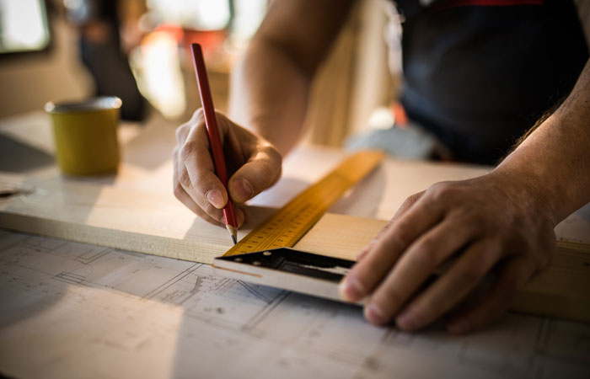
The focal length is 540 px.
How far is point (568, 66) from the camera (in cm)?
62.4
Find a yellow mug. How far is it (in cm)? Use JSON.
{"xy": [86, 135], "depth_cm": 58.0}
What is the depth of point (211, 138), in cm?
42.6
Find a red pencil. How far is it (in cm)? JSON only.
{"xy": [214, 136], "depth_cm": 42.7}
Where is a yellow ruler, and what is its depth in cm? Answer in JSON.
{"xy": [308, 206], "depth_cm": 48.1}
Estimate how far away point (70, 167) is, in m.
0.59
